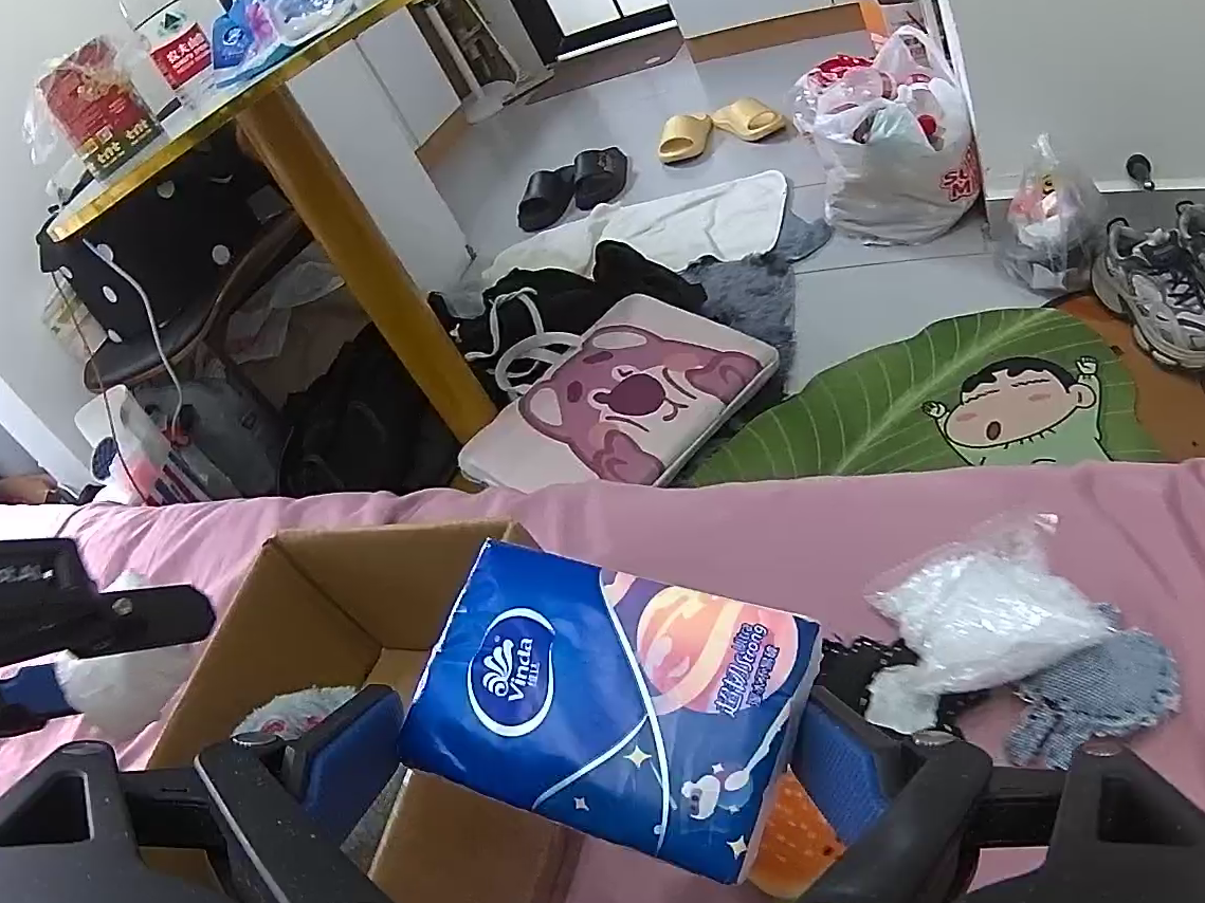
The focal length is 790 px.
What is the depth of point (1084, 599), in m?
0.23
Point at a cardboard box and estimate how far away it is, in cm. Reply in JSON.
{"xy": [351, 605], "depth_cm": 37.1}
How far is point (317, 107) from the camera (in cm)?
130.1
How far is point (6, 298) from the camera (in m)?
1.13
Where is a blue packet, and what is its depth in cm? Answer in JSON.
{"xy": [616, 705], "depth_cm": 12.2}
